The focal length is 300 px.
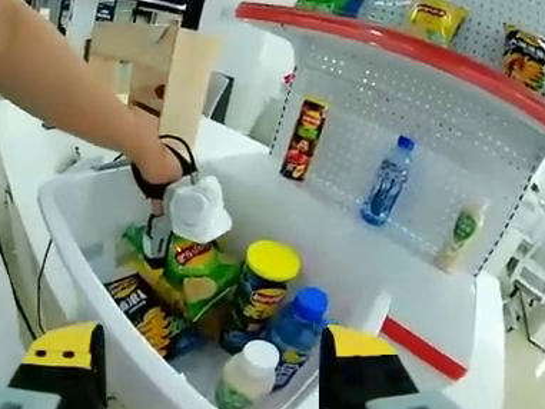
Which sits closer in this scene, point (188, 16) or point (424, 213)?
point (424, 213)

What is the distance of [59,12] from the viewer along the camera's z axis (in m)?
4.275

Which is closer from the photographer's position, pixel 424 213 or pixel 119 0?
pixel 424 213

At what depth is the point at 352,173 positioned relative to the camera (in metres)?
0.769

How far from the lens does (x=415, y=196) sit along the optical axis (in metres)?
0.686

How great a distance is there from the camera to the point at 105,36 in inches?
44.09

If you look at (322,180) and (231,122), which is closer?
(322,180)

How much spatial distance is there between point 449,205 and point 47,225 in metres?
0.771

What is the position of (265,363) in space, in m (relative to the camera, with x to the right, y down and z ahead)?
(-0.001, 0.162, 0.277)

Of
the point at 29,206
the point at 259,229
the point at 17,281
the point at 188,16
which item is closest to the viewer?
the point at 259,229

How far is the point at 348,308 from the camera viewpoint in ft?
1.284

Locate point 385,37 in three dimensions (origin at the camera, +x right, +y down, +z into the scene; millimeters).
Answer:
(182, -243, 385)

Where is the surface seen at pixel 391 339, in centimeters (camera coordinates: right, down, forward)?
(18.8, 20.5, 40.4)

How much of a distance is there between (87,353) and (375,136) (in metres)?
0.752

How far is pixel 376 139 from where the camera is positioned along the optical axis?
28.33 inches

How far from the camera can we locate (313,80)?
780 mm

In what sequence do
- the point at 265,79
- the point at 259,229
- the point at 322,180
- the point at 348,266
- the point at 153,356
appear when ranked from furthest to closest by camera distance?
the point at 265,79, the point at 322,180, the point at 259,229, the point at 348,266, the point at 153,356

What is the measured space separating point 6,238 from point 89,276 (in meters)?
1.645

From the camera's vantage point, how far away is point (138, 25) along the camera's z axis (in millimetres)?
952

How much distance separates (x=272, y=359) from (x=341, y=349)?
22.5 cm

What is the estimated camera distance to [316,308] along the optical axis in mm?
327

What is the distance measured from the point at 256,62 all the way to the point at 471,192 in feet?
9.352

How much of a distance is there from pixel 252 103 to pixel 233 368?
10.208 ft
